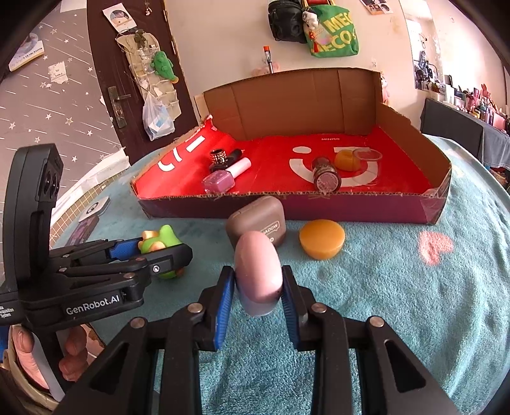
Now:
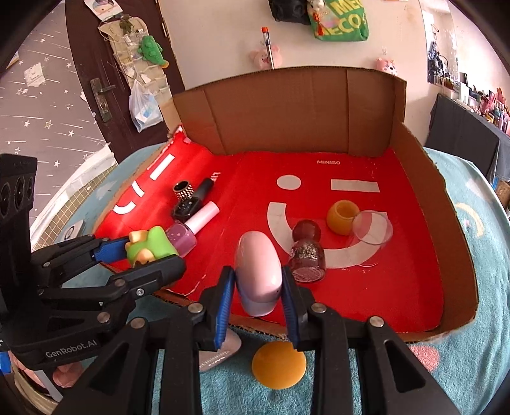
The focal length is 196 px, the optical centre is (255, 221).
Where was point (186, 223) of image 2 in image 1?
[226, 170]
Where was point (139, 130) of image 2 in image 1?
[152, 138]
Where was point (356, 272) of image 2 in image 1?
[363, 188]
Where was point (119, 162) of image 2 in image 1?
[132, 164]
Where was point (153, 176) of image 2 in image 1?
[189, 149]
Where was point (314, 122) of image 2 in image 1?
[317, 110]
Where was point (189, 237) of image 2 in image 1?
[229, 177]
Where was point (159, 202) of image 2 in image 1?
[195, 166]
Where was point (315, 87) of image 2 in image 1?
[316, 83]
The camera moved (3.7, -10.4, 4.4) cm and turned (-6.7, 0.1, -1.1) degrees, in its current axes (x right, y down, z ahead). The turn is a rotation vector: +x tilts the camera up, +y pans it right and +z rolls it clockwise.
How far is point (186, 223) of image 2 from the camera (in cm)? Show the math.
Same point in image 1: (226, 170)
Lens distortion: small
Corrected for the turn = (226, 170) rotated by (6.7, -0.1, 1.1) degrees = (226, 144)
Parallax in y = 144 - 223 = -79 px
Pixels from centre = 144 - 221 = -77 px
Depth = (focal length * move down - pixels from centre * move ahead) / parallax = (196 * (-10.4) - (-77) * 4.4) / (-79) = (-2038.4 - (-338.8)) / (-79) = -1699.6 / (-79) = 21.5 cm
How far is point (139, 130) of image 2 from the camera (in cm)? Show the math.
Same point in image 1: (152, 138)
Lens distortion: too large to triangulate
Estimated depth: about 85.8 cm
